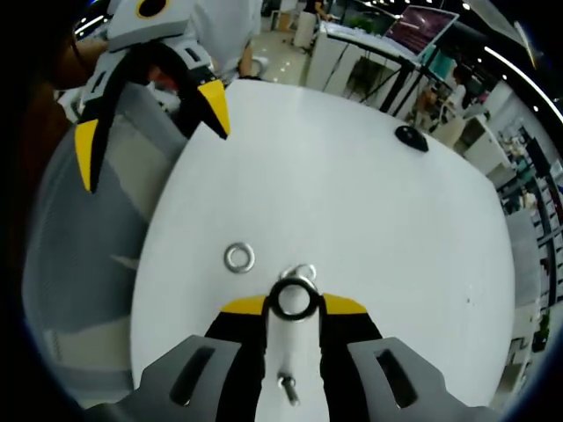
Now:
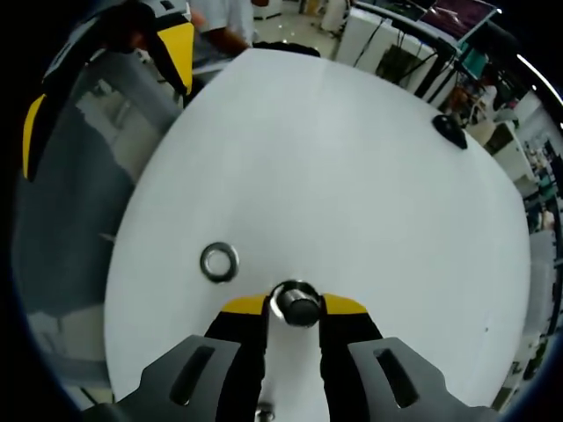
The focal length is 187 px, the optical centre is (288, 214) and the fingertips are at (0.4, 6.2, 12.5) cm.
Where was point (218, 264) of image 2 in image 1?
[239, 259]
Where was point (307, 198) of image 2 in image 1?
[299, 206]
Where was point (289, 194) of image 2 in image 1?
[286, 204]
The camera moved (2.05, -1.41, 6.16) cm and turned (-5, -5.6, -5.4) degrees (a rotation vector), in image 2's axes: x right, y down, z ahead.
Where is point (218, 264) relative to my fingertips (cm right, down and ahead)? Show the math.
In image 1: (239, 259)
Lens distortion: small
Corrected for the turn = (239, 259) rotated by (5, 5.6, 5.4) degrees = (256, 238)
Disparity in x = 256 - 218 = 38 px
Pixels from centre = 256 - 288 = -32 px
Depth = (focal length × move right - pixels from centre × move ahead) / disparity = (187 × 2.05 - (-32) × 6.16) / 38 = (383.35 - (-197.12)) / 38 = 580.47 / 38 = 15.3 cm
Right of the camera ≈ -6.3 cm
Down from the camera ≈ 4.5 cm
From the fingertips = (right, down, depth) - fingertips = (-6.3, 4.5, 15.3) - (0.4, 6.2, 12.5) = (-6.7, -1.7, 2.8) cm
Between the fingers? no
